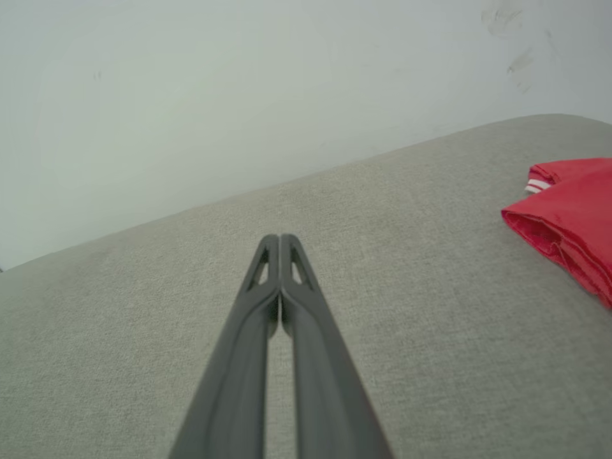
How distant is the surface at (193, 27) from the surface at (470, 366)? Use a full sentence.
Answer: The Euclidean distance from the surface at (470, 366) to the surface at (193, 27) measures 24.4 in.
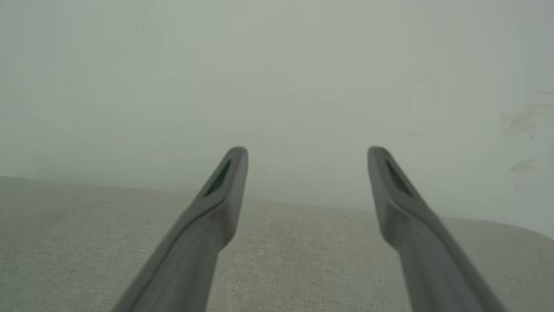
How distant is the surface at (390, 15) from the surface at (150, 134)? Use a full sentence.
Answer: The Euclidean distance from the surface at (150, 134) to the surface at (390, 15) measures 21.3 in.
